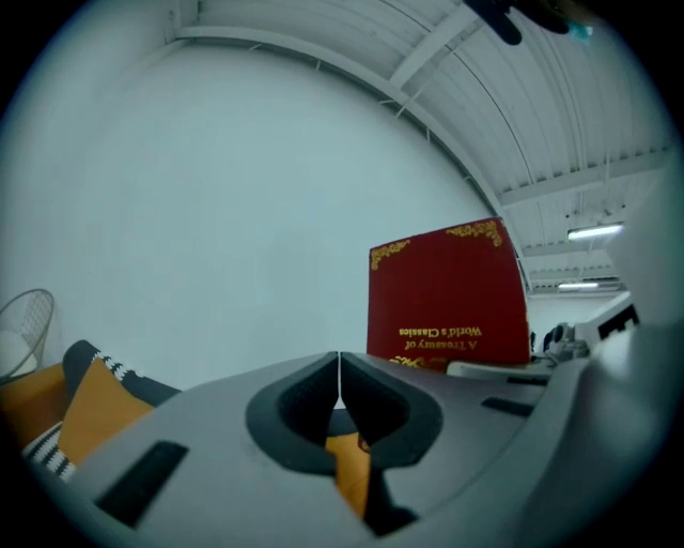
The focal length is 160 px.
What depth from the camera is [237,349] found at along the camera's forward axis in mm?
461

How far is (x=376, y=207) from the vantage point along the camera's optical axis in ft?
2.598

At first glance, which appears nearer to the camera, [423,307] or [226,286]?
[423,307]

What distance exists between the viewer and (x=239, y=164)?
51.6 cm

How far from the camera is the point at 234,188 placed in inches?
19.93

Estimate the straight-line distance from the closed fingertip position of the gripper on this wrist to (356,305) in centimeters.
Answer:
57.2

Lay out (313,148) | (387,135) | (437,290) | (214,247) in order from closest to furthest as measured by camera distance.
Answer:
(437,290) → (214,247) → (313,148) → (387,135)

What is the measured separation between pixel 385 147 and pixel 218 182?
101.0 cm

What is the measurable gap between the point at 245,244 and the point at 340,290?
39.9cm

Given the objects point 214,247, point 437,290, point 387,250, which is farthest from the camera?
point 214,247

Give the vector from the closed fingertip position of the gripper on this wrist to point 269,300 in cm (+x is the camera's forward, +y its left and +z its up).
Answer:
(42.0, 25.8, -3.6)

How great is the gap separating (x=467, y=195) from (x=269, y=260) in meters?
2.086

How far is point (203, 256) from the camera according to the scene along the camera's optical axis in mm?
447

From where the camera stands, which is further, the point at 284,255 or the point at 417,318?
the point at 284,255

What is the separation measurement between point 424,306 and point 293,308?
0.490 meters

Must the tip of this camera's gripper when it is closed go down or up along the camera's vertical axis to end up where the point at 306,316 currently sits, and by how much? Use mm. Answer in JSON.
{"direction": "down", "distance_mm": 102}

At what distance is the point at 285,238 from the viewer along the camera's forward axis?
578 mm

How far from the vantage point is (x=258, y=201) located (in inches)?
21.37

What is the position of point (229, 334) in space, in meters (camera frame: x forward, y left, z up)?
(0.457, 0.376, -0.201)

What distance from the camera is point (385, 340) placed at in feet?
0.588

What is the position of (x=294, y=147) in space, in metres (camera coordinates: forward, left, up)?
(0.626, 0.222, 0.598)

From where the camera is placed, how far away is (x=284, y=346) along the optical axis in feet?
1.744

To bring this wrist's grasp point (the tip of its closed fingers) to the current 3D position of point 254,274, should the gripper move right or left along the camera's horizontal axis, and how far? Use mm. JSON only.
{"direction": "left", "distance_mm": 307}

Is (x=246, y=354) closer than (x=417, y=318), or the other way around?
(x=417, y=318)

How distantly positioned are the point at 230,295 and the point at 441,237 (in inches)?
23.14

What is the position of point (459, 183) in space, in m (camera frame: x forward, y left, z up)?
(1.374, -1.263, 0.980)

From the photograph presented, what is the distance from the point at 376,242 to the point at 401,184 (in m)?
0.487
